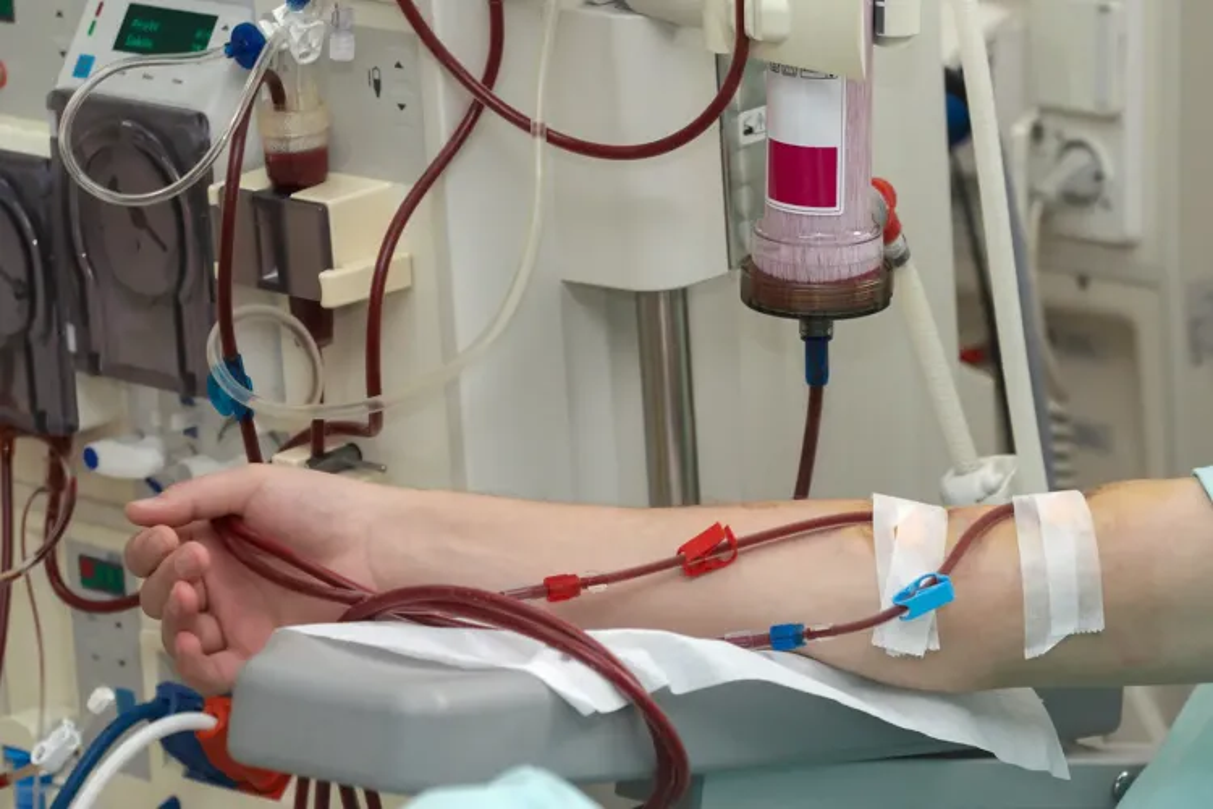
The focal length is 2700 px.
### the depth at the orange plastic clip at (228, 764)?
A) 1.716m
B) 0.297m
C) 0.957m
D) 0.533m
A) 1.716m

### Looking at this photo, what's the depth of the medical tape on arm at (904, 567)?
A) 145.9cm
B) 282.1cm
A) 145.9cm

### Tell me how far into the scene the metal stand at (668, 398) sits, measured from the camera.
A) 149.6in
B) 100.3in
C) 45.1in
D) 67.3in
D) 67.3in

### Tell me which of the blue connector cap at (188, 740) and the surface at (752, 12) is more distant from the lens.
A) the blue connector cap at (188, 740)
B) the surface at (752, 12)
A) the blue connector cap at (188, 740)

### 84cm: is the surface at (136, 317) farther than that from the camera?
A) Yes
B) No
A) Yes

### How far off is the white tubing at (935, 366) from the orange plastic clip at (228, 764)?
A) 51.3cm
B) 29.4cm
A) 51.3cm

